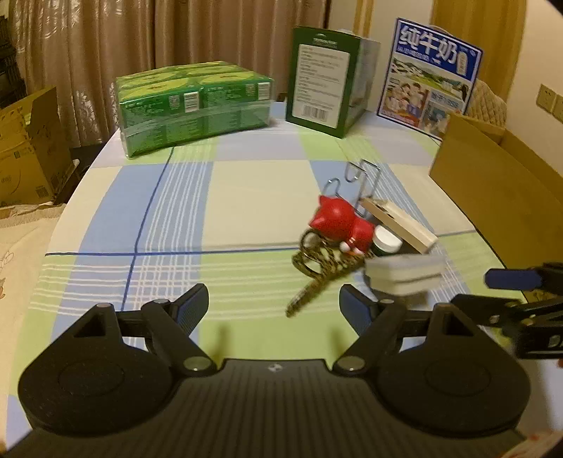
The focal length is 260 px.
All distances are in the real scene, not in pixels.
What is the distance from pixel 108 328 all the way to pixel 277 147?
15.45 inches

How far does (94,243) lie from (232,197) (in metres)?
0.175

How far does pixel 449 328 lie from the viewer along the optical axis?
7.5 centimetres

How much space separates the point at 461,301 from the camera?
136mm

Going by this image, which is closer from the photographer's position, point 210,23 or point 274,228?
point 274,228

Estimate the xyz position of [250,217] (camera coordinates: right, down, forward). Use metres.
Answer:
(-0.027, -0.008, 0.296)

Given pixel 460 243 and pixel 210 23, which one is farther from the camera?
pixel 210 23

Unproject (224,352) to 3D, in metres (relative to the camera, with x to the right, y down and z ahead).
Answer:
(-0.039, 0.098, 0.183)

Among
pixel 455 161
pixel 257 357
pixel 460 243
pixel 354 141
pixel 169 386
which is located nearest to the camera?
pixel 169 386

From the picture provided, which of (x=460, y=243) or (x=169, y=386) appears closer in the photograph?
(x=169, y=386)

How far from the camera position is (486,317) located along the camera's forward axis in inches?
4.56

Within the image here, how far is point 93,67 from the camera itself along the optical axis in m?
0.967

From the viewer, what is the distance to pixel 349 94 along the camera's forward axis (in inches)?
16.19

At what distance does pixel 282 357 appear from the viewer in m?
0.185

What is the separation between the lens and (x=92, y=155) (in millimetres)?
1155

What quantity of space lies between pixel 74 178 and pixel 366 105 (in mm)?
1175

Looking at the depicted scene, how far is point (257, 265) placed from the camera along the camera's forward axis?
24.9 centimetres

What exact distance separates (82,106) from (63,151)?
510mm

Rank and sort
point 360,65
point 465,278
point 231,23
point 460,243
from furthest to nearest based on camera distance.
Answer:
point 231,23, point 360,65, point 460,243, point 465,278

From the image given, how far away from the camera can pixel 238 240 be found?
10.63 inches

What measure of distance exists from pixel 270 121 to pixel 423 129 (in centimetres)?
39.9

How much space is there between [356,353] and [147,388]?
5.5 cm

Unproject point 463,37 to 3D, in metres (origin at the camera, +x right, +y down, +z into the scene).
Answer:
(0.559, -0.555, 0.473)
